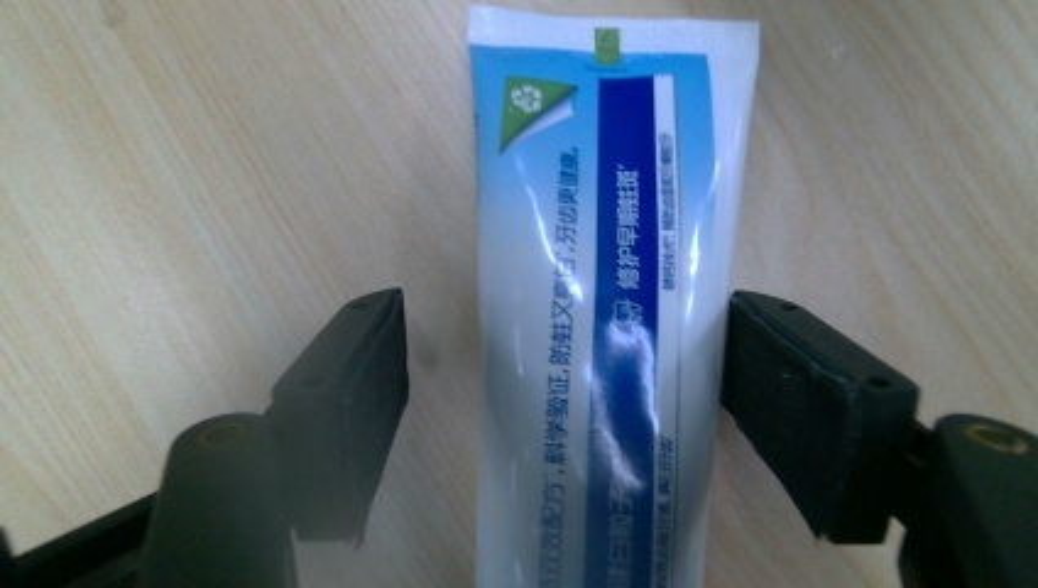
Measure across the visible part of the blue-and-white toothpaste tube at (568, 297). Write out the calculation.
True size ≈ 4.3 cm
Edges: (481, 297), (725, 297)
Size in pixels = 725 - 481 = 244 px
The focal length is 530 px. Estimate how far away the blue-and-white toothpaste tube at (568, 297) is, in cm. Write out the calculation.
Depth = focal length × true size / size in pixels = 530 × 4.3 / 244 = 9.3 cm
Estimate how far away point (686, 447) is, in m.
0.093
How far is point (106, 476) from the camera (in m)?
0.120
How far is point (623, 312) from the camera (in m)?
0.093
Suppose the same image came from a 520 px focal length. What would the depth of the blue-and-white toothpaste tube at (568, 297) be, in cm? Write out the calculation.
Depth = focal length × true size / size in pixels = 520 × 4.3 / 244 = 9.2 cm
